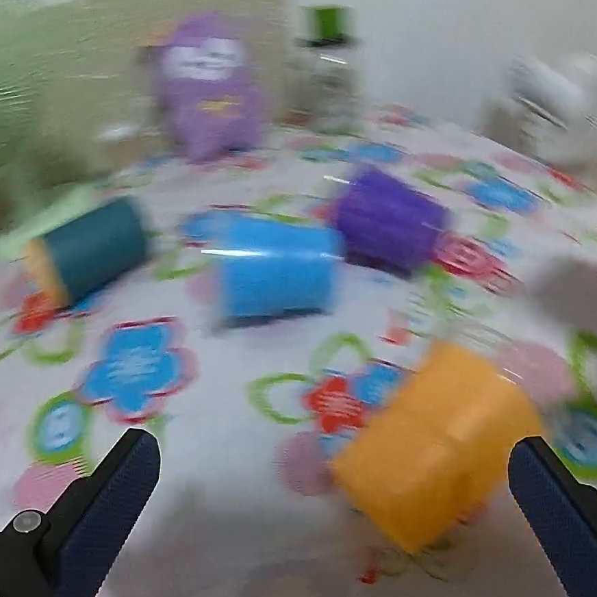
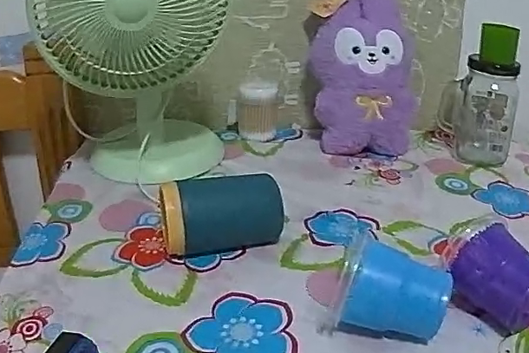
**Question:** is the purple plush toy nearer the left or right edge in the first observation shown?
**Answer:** left

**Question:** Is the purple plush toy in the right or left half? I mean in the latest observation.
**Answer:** right

